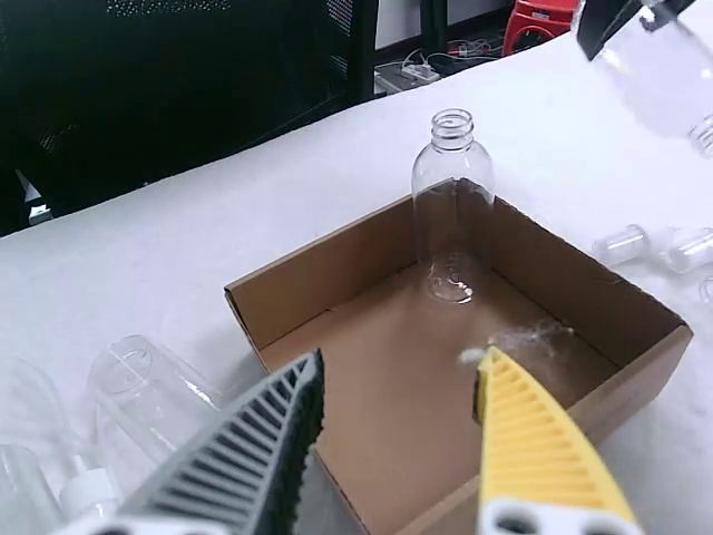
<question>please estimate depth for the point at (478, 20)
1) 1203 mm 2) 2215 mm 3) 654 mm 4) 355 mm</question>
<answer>2)</answer>
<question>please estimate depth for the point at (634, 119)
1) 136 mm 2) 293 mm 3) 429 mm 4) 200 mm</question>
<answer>3)</answer>
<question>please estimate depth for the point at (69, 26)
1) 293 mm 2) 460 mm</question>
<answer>2)</answer>
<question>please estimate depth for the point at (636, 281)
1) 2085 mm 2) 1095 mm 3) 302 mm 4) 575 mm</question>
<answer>3)</answer>
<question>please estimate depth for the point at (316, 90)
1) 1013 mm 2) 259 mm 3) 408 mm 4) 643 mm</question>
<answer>4)</answer>
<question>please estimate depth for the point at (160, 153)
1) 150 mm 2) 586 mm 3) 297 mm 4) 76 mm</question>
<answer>2)</answer>
